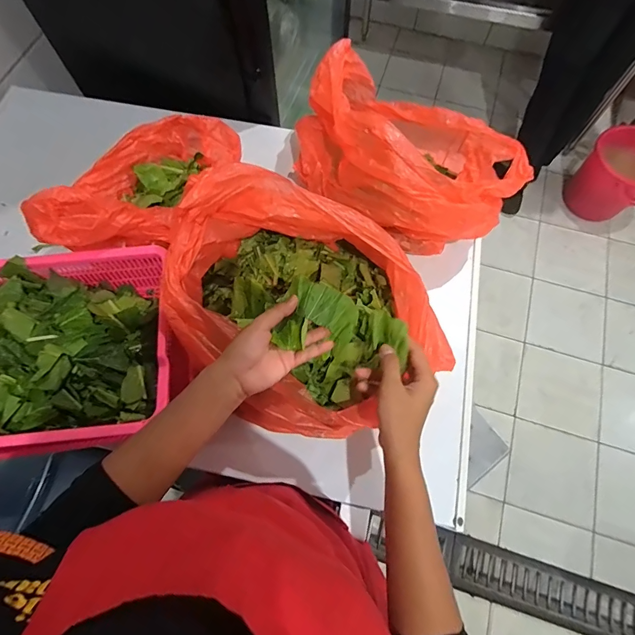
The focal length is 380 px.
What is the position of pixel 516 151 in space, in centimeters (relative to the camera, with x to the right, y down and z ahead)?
(30.8, -25.7, 58.3)

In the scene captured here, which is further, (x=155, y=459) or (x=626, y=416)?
(x=626, y=416)

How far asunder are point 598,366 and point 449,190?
4.454 feet

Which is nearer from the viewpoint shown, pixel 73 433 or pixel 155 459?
pixel 155 459

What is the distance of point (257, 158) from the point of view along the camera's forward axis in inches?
29.67

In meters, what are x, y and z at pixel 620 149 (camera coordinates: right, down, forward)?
(1.272, -0.707, 1.574)

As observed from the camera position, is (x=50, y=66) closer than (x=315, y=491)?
No

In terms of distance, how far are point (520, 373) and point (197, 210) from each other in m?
1.442

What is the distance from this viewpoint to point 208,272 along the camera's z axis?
0.601 metres

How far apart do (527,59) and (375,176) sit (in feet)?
7.697

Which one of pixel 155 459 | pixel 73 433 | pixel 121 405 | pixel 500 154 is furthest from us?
pixel 500 154

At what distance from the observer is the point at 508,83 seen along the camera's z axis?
6.972 ft

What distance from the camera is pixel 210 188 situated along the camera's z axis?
1.536ft

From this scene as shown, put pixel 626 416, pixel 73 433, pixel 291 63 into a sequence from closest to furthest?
1. pixel 73 433
2. pixel 291 63
3. pixel 626 416

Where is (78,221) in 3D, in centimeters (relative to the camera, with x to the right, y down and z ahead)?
(-34.8, -14.0, 54.7)

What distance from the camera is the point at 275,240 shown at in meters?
0.627

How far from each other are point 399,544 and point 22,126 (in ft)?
3.466

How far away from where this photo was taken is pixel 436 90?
206.6 centimetres

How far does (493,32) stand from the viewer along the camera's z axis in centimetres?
211.5

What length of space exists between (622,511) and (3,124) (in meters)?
2.190

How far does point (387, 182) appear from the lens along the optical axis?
0.526 meters

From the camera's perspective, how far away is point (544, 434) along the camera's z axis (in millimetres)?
1393

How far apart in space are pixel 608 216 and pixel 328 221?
1813 mm
